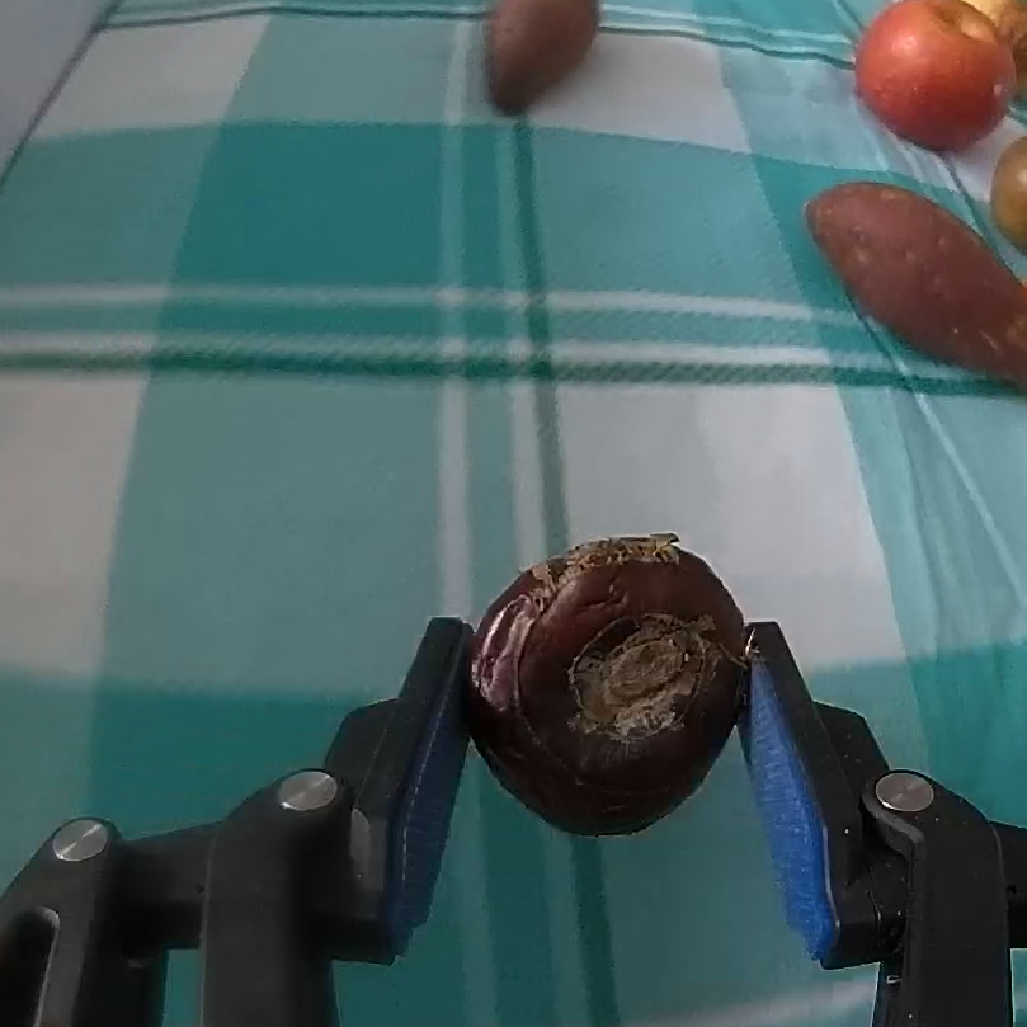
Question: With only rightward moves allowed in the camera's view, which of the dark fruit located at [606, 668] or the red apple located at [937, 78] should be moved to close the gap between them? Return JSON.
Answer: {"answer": "the dark fruit"}

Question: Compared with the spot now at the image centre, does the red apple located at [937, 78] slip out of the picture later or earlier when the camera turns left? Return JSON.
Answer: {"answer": "earlier"}

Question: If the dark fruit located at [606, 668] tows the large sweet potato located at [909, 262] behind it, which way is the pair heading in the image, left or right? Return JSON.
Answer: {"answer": "left"}

